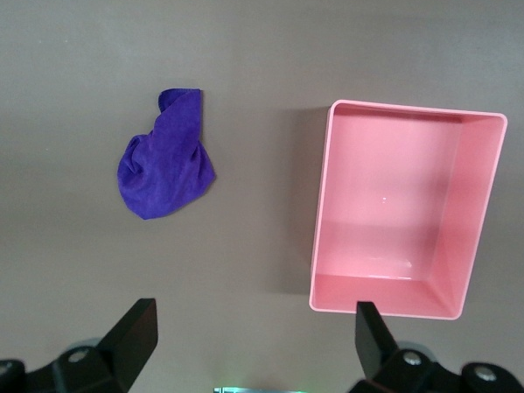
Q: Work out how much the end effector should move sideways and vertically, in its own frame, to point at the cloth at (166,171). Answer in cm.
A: 17.0 left / 3.5 up
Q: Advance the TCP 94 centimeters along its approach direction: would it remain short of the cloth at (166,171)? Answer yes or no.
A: No.
